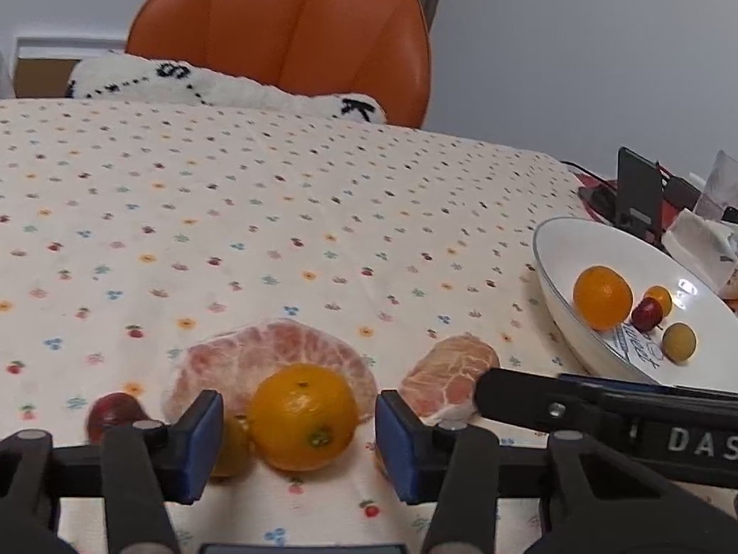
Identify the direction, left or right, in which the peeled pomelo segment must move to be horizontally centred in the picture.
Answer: right
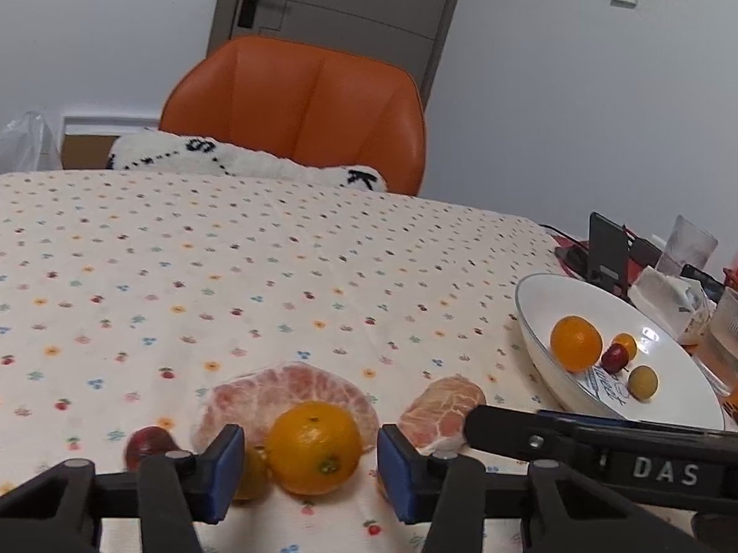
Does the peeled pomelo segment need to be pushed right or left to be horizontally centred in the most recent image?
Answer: right
